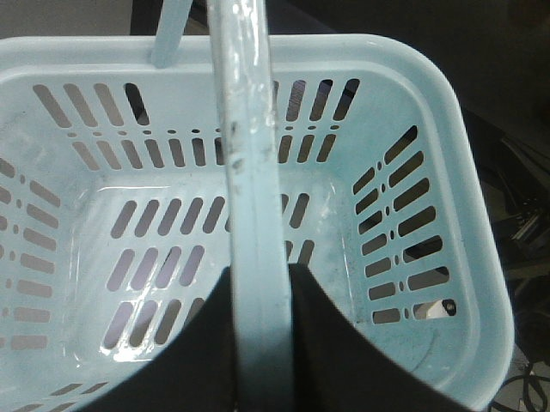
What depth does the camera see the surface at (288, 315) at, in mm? 88 mm
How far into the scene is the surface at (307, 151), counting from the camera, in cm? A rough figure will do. 35 cm
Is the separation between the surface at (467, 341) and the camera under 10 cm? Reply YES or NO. NO
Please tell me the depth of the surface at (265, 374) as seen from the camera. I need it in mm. 86 mm
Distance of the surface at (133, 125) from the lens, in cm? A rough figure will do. 29 cm
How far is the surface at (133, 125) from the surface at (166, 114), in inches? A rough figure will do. 1 in
